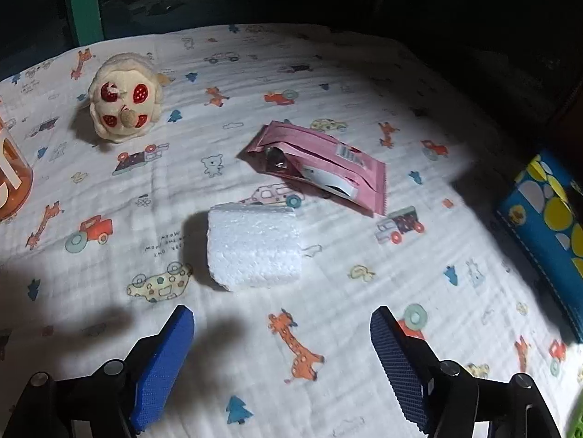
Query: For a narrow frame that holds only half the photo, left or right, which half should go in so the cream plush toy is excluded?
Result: Right
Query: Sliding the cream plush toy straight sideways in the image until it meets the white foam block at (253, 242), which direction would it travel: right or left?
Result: Right
